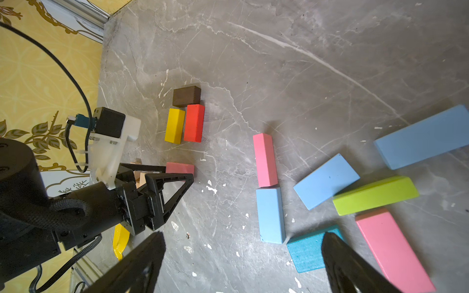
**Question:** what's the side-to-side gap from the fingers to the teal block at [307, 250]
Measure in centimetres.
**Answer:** 7.2 centimetres right.

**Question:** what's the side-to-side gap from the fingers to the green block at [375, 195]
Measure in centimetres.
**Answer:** 11.7 centimetres right.

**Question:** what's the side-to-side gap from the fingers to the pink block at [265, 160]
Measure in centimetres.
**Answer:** 3.0 centimetres right.

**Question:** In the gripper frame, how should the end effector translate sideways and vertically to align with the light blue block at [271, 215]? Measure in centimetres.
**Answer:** 3.8 centimetres right / 7.2 centimetres down.

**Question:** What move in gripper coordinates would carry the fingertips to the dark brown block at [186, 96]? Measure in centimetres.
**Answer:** 9.6 centimetres left / 3.2 centimetres up / 24.0 centimetres forward.

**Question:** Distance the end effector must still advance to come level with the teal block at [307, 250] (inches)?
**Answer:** 2.0 inches.

